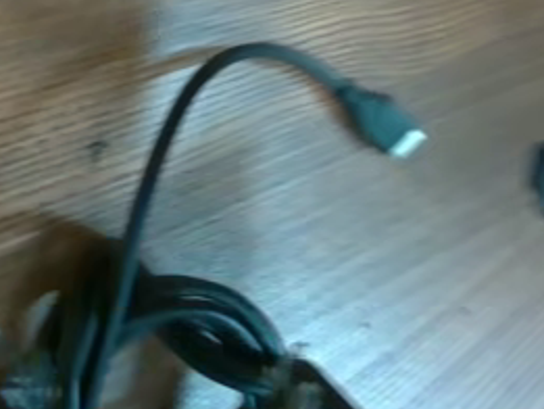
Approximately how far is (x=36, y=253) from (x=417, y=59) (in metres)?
0.214

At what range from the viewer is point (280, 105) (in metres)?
0.273

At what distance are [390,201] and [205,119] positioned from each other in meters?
0.119

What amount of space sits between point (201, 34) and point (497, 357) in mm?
274

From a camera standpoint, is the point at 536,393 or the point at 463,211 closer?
the point at 463,211

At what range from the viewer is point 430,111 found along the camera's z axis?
0.348m

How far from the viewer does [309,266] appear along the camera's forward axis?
294 mm

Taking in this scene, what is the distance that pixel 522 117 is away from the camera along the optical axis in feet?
1.357

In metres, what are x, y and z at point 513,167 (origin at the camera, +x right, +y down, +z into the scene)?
(0.137, -0.022, 0.412)

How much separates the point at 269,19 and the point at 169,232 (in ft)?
0.307

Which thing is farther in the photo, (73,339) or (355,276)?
(355,276)

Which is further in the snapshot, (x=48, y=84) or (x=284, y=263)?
(x=284, y=263)

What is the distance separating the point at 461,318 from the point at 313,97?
0.165m

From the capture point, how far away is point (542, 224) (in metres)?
0.442

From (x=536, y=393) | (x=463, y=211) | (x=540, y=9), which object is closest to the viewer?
(x=463, y=211)

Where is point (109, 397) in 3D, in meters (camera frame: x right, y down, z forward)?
(-0.056, 0.065, 0.229)

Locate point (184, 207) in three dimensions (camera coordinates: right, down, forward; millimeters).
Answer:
(-32, 1, 244)

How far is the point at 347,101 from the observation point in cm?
30.1

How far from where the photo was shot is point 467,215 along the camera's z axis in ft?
1.251

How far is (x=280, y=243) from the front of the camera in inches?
11.04

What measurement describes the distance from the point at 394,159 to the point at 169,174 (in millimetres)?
132

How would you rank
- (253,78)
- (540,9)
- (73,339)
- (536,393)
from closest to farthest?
1. (73,339)
2. (253,78)
3. (540,9)
4. (536,393)

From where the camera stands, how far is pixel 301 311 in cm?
29.3
